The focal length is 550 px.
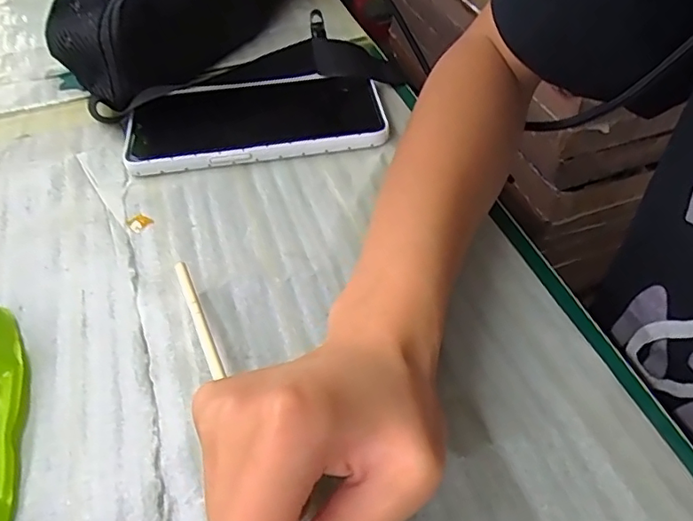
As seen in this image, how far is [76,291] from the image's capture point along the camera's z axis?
28.6 cm

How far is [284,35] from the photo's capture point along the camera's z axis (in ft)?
1.507

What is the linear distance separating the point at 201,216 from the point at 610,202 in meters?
0.692

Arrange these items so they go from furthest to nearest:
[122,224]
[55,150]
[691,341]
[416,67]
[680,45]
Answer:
[416,67] > [55,150] > [122,224] > [691,341] > [680,45]

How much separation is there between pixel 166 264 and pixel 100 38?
173mm

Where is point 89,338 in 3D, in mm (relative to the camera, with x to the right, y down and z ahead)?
(-122, 37, 265)

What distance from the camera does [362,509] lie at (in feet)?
0.519

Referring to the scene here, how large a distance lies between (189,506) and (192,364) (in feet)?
0.207

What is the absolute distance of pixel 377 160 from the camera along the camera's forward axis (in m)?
0.342

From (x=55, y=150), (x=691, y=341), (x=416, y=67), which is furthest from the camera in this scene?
(x=416, y=67)

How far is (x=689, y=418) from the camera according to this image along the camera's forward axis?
0.298 metres

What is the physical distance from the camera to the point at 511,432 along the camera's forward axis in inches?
8.61

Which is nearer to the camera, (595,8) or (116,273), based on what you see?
(595,8)

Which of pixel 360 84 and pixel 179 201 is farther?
pixel 360 84

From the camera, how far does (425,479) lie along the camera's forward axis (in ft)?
0.509

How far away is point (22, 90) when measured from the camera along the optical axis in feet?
1.364

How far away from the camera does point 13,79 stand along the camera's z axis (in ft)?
1.399

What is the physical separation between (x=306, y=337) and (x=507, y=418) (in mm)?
96

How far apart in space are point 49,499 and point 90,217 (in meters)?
0.161

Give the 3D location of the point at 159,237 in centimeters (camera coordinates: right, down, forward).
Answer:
(-10.3, -1.3, 30.7)

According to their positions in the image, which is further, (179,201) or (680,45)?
(179,201)

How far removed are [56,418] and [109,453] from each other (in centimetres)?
3.4

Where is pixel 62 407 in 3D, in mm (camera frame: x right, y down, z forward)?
(-123, 64, 242)
